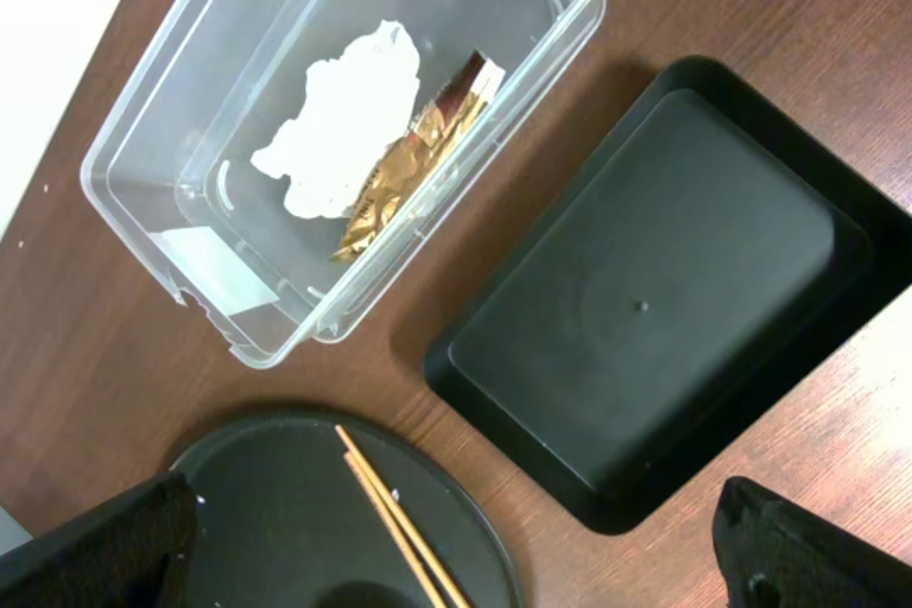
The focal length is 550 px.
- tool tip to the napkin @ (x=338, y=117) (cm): 31.8
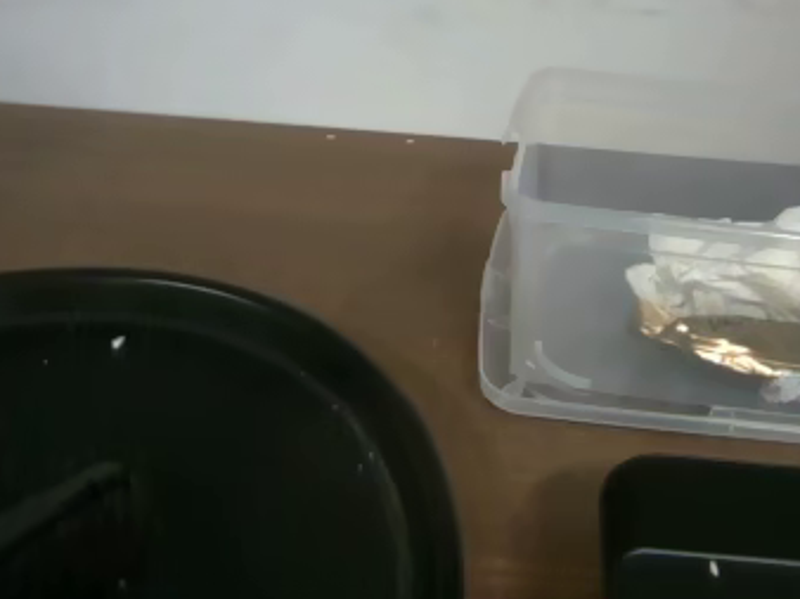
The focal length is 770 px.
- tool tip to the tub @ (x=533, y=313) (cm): 24.8
